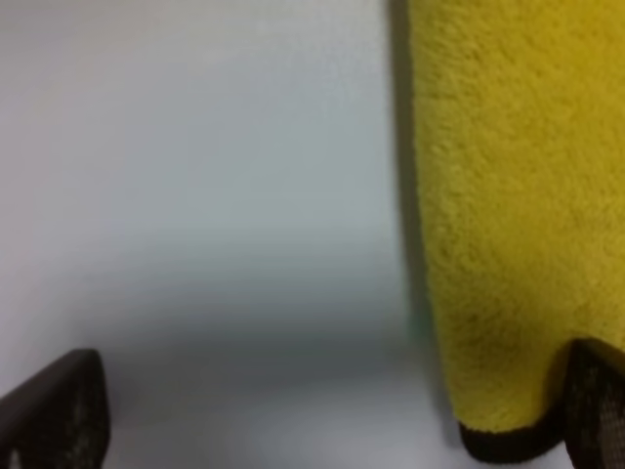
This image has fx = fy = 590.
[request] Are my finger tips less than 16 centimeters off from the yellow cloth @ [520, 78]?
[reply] yes
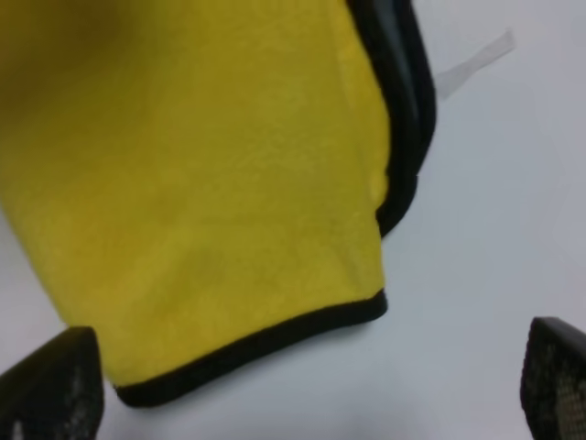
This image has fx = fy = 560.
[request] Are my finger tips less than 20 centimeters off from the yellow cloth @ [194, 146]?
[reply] yes
